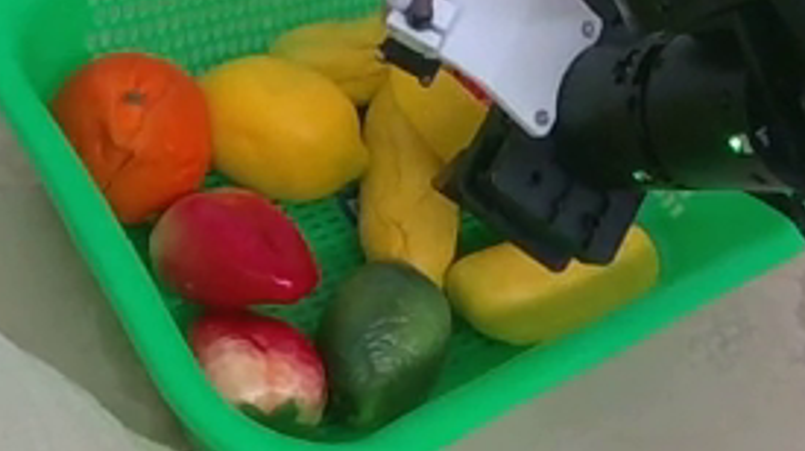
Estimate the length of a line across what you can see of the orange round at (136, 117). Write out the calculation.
True size ≈ 6.7 cm
Endpoints: (100, 60), (183, 191)
Apparent size = √((183 - 100)² + (191 - 60)²) = 155 px
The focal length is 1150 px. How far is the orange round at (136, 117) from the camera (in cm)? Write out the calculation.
Depth = focal length × true size / apparent size = 1150 × 6.7 / 155 = 49.7 cm
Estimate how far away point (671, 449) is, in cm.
57.7
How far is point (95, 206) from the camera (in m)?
0.423
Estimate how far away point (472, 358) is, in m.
0.557
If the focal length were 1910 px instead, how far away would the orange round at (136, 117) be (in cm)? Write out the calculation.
Depth = focal length × true size / apparent size = 1910 × 6.7 / 155 = 82.6 cm
